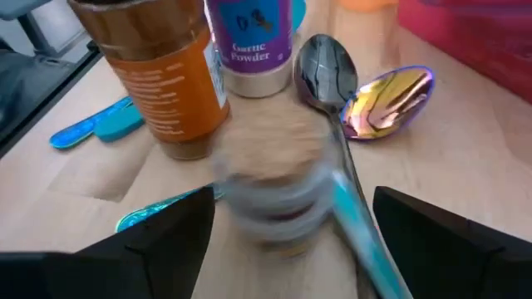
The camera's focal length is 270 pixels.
[request] What advance is still needed to bring the fingertips level with the garlic powder jar @ (249, 41) (inches)? A rough figure will do.
[reply] 2 inches
[request] How far does the brown spice jar @ (158, 75) sit to either side of the jaws (inches)? A rough figure will do.
[reply] 2 inches left
[request] From the wrist camera, does the garlic powder jar @ (249, 41) show up left or right of the gripper?
[reply] left
[request] Determine the vertical component, in the gripper camera image, of the garlic powder jar @ (249, 41)'s offset from the gripper's pointing line. I need it in inches. A rough figure will do.
[reply] 2 inches up
[request] Check whether the blurred spice jar @ (274, 191) sits less than 1.1 inches away from the jaw tips. Return a boolean.
[reply] true
